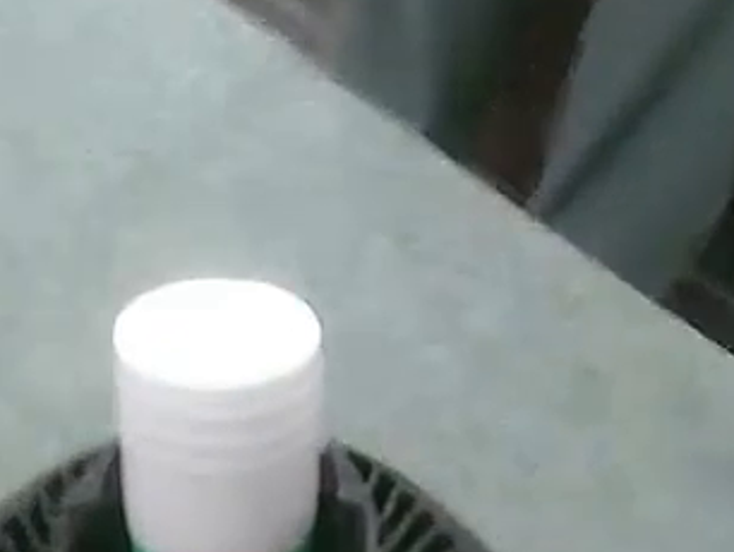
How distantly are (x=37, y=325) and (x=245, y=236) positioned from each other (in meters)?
0.10

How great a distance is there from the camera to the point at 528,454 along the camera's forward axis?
1.441 feet

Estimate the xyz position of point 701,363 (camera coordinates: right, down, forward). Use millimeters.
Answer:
(147, 39, 493)

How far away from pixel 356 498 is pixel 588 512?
1.078 feet

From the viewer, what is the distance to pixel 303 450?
120mm

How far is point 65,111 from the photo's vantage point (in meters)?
0.50

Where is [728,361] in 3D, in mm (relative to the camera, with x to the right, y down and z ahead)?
(160, 38, 498)

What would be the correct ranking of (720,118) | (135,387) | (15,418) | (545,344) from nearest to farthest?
(135,387), (15,418), (545,344), (720,118)

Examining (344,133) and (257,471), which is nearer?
(257,471)

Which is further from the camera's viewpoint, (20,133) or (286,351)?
(20,133)

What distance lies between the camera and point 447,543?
0.365ft

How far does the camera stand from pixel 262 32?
574mm

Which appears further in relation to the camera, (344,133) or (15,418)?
(344,133)

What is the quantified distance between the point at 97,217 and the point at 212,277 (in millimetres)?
58

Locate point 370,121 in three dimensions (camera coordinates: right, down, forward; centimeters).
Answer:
(0.2, -7.7, 54.9)

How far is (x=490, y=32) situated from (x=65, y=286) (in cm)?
53.7

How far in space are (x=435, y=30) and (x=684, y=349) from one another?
18.25 inches

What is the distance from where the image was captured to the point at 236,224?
48.3cm

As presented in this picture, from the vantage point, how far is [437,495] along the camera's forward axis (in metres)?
0.42

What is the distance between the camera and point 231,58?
55.6cm

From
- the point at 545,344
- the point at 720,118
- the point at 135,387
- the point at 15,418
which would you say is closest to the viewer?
the point at 135,387

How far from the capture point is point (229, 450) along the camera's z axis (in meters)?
0.11

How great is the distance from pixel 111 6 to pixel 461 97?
16.96 inches
